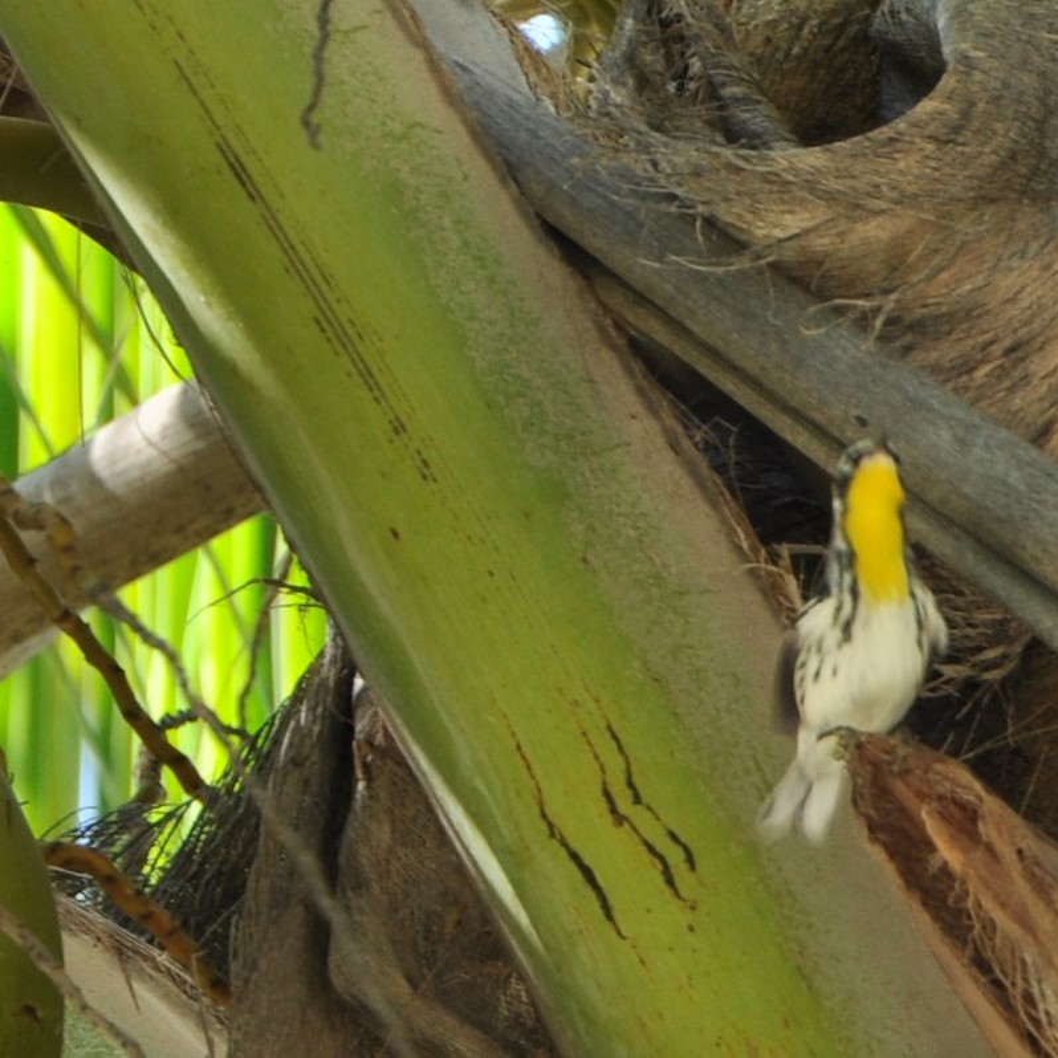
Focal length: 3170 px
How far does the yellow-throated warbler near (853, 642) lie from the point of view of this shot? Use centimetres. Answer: 89.5
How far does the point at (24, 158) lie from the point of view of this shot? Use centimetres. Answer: 103.5
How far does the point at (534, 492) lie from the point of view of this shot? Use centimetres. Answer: 86.5
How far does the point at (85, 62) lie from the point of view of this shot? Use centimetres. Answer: 89.4
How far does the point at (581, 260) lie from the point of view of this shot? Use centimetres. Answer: 92.1
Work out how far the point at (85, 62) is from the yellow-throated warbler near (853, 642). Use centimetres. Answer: 27.1
